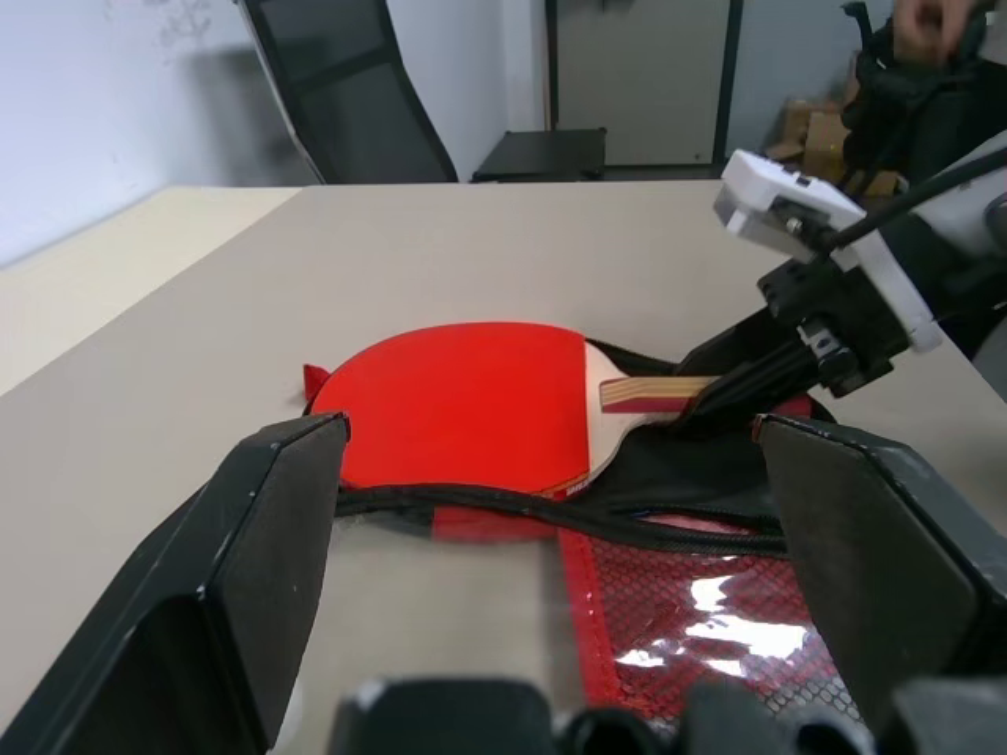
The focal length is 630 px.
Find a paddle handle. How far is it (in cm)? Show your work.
Pixel: (631, 394)
Opposite edges: (600, 396), (694, 396)
Span in pixels = 694 − 600 = 94 px
Real span ≈ 4.6 cm
Distance = focal length × real span / span in pixels = 630 × 4.6 / 94 = 30.8 cm
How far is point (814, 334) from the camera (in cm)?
25.7
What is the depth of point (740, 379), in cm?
28.2
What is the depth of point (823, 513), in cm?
8.3
